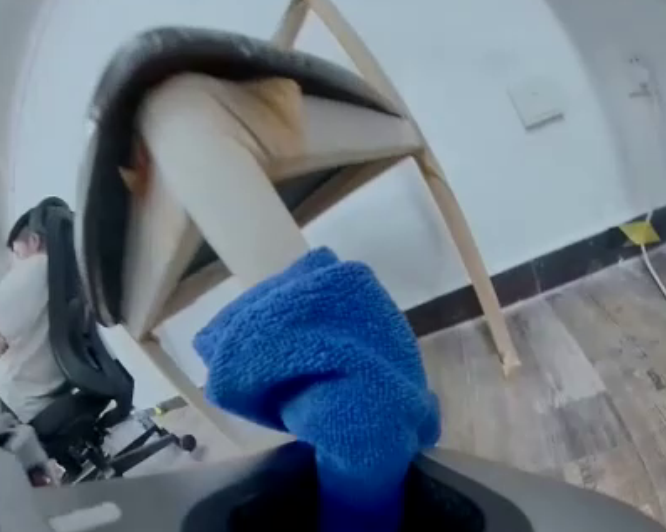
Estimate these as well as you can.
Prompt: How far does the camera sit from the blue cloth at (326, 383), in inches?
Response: 2.7 inches

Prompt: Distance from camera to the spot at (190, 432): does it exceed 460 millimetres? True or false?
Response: true

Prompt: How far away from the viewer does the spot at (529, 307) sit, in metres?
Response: 0.433 metres

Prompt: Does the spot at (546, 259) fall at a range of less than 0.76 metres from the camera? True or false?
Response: true

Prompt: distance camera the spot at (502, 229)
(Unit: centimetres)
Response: 45.3 centimetres

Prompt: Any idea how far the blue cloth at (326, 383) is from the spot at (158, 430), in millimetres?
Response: 1382 millimetres

